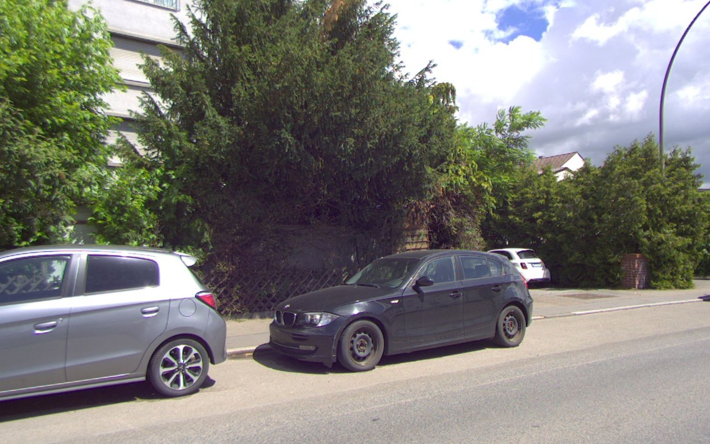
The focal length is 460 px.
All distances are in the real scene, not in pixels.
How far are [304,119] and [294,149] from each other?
55cm

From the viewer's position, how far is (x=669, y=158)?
57.1 feet

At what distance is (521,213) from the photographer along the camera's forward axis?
2030 centimetres

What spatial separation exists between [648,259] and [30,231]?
18.2 meters

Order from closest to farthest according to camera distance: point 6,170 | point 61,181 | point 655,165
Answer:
point 6,170 < point 61,181 < point 655,165

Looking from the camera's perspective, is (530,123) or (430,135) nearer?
(430,135)

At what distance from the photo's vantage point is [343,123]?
8.27 metres

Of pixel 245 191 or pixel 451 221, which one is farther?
pixel 451 221

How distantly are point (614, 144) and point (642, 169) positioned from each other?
1595 mm

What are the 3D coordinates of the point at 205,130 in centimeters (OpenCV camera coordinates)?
(-268, -157, 812)

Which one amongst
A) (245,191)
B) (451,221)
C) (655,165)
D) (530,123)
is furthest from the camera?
(655,165)

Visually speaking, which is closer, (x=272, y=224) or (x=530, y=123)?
(x=272, y=224)

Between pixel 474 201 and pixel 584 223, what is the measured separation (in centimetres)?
787

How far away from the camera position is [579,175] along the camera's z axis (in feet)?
61.5

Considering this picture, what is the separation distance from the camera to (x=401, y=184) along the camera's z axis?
10.2m

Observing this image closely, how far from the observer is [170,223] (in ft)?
27.3

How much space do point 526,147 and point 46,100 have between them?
1242 centimetres

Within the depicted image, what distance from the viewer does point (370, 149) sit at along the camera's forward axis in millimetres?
8684

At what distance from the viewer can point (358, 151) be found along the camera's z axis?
27.7 feet

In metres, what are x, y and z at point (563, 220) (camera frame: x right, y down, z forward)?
(8.06, -0.06, 18.31)

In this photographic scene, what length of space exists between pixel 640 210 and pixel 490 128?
19.1 feet

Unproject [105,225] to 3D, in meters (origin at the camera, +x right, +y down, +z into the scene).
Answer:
(-4.48, 0.06, 8.04)

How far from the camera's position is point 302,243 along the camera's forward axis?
446 inches
